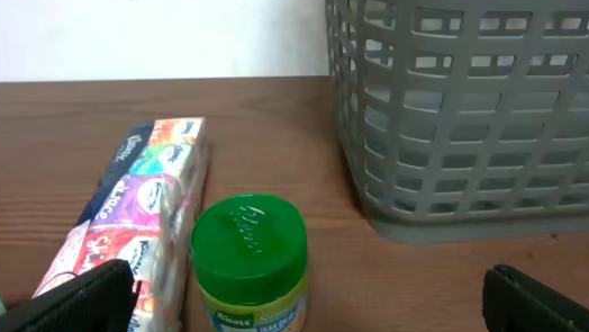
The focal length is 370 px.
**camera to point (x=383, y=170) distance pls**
26.3 centimetres

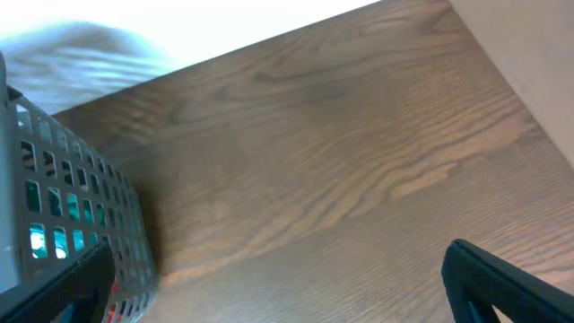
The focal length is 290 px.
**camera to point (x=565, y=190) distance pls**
42.6 centimetres

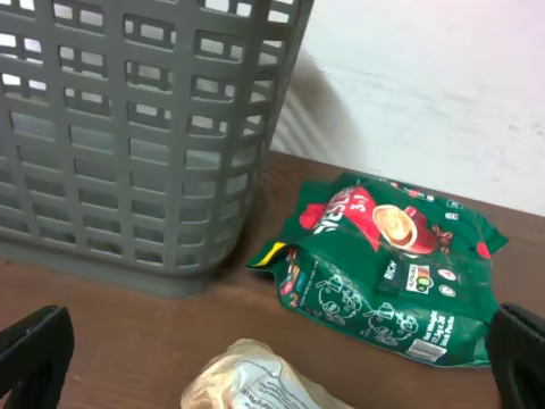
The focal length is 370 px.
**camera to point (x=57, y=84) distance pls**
20.6 centimetres

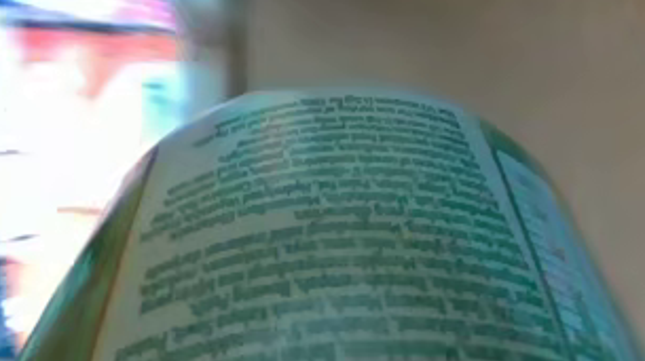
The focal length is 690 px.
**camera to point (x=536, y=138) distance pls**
25.4 centimetres

